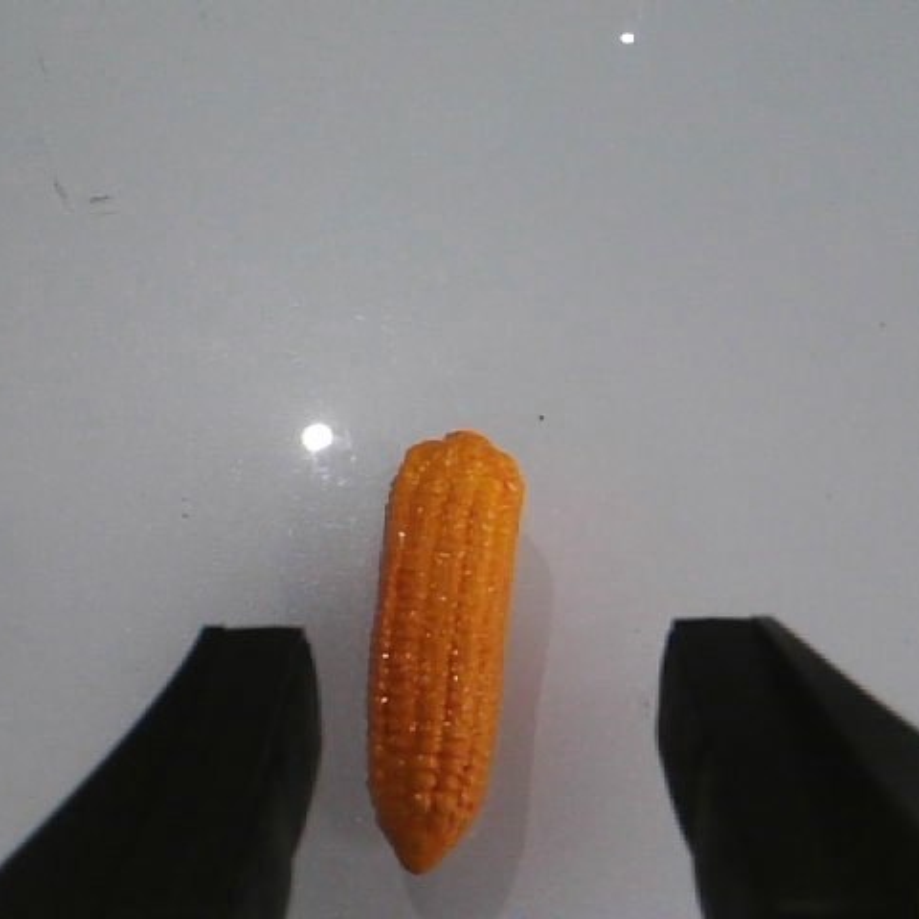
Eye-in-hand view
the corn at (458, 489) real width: 41 mm.
